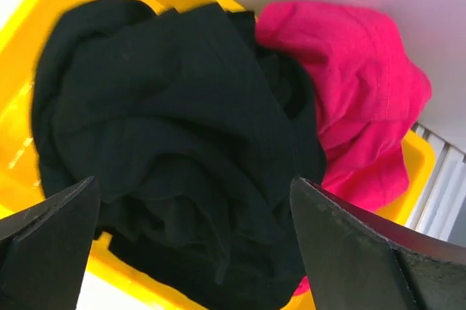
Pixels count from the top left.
<question>Estimate how much forward motion is left before the fingertips come level with the black cloth at pixel (189,119). Measure in centimeters. Digits only.</question>
<answer>5.1</answer>
<question>lateral delta fingertips to the black cloth at pixel (189,119)
Measure in centimeters.</question>
<answer>left 0.3</answer>
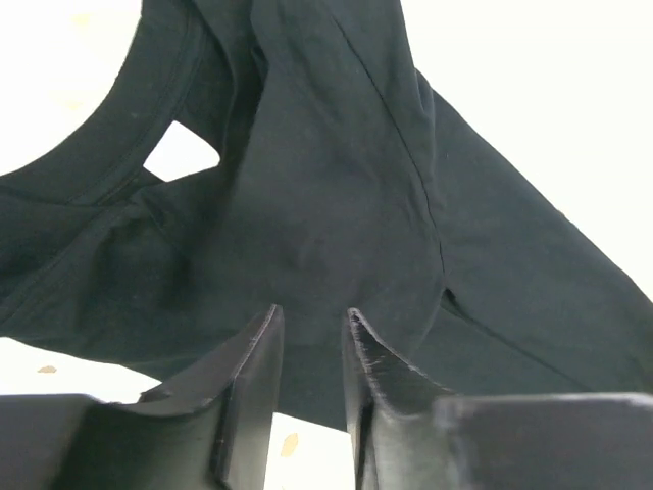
<question>Estimate how much forward motion is left before the fingertips come level with the black cloth at pixel (352,193). Measure in centimeters. Digits only.</question>
<answer>12.3</answer>
<question>lateral delta fingertips to the black cloth at pixel (352,193)
Measure in centimeters.</question>
<answer>right 2.2</answer>
